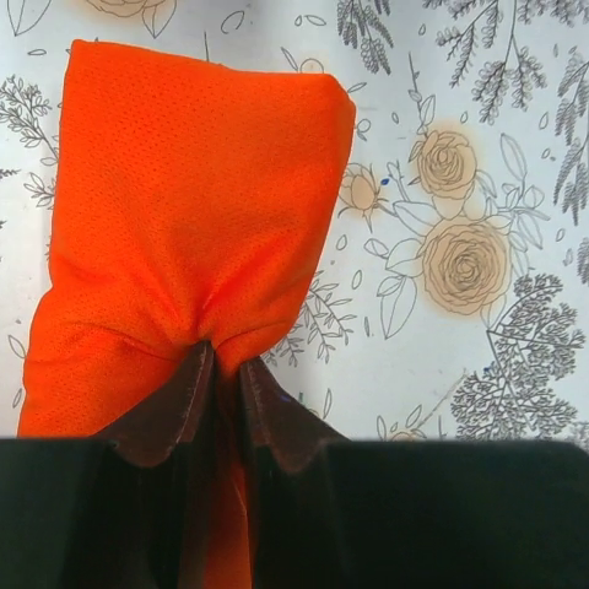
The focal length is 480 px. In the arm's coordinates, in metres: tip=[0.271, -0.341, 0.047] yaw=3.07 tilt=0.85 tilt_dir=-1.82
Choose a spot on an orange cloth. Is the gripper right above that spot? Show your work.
Orange cloth: at (200, 171)
Where the gripper would land: (226, 357)
Error right in the image ≈ -0.012 m
Error up in the image ≈ 0.050 m
Image right, in the arm's axes = (cos(yaw), sin(yaw)) = (cos(3.07), sin(3.07)) = (-0.997, 0.072)
Image up, in the arm's axes = (-sin(yaw), cos(yaw)) = (-0.072, -0.997)
Move = error right × image right + error up × image up = -0.012 × (-0.997, 0.072) + 0.050 × (-0.072, -0.997) = (0.008, -0.051) m
Goal = tip + move = (0.271, -0.341) + (0.008, -0.051) = (0.279, -0.392) m
Distance to move = √(0.008² + (-0.051)²) = 0.052 m
Lined up (within 0.02 m)? 0.052 ≥ 0.02, so no
